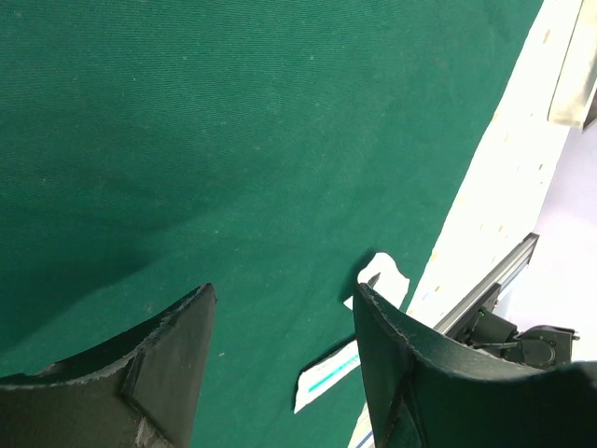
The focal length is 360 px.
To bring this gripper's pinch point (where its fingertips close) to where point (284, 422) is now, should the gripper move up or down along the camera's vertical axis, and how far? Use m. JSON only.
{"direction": "down", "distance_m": 0.138}

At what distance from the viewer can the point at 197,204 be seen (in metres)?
0.166

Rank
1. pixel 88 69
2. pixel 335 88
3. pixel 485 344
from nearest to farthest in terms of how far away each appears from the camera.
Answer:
pixel 88 69
pixel 335 88
pixel 485 344

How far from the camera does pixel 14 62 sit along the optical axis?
0.105 metres

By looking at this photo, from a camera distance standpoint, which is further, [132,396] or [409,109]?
[409,109]

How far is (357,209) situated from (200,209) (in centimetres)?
12.5

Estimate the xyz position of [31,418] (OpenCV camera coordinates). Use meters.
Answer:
(-0.037, 0.026, 0.048)

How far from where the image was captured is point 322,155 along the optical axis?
212 millimetres

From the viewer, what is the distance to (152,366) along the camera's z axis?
0.274 feet

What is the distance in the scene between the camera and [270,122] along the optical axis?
0.178 meters

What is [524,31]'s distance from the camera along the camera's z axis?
0.342m

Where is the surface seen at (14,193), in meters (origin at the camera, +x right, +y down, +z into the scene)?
(-0.094, -0.011, 0.116)

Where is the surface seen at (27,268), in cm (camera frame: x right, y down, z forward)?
(-9.8, 1.5, 12.7)

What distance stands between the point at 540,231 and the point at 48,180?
88.0 centimetres

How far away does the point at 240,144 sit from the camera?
0.170m

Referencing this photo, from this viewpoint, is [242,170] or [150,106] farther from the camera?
[242,170]

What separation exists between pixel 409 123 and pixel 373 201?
62 millimetres

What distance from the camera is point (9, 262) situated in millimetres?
123

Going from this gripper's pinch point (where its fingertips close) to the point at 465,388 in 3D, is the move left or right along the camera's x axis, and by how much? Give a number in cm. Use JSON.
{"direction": "right", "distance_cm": 3.1}

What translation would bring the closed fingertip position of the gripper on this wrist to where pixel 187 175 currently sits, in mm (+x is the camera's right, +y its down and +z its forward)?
(-42, -47, 9)

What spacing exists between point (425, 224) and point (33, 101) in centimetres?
31.3

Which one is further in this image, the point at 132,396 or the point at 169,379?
the point at 169,379

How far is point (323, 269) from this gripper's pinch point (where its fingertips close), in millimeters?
109

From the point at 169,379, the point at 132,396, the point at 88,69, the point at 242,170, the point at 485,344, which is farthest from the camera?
the point at 485,344

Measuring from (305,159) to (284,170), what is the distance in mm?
15

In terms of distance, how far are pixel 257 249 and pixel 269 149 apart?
0.184 ft

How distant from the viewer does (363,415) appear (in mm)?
433
